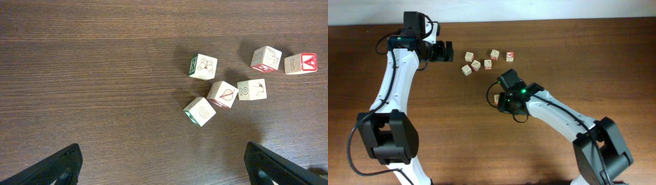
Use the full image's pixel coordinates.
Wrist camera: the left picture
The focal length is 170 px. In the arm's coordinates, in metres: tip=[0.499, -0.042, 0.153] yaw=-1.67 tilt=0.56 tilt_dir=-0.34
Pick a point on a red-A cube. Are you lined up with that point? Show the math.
Red-A cube: at (301, 62)
Where the gripper would land: (148, 123)
Gap right in the image ≈ 0.246 m
Gap up in the image ≈ 0.099 m
Image right, in the arm's axes = (cos(yaw), sin(yaw)) = (cos(-1.67), sin(-1.67)) = (-0.099, -0.995)
Image up, in the arm's axes = (-sin(yaw), cos(yaw)) = (0.995, -0.099)
Move = gap right × image right + gap up × image up = 0.246 × (-0.099, -0.995) + 0.099 × (0.995, -0.099) = (0.074, -0.255) m
Target = tip + move = (0.499, -0.042) + (0.074, -0.255) = (0.573, -0.297) m
Distance to move = √(0.074² + (-0.255)²) = 0.266 m
Lined up (within 0.02 m)? 0.266 ≥ 0.02, so no
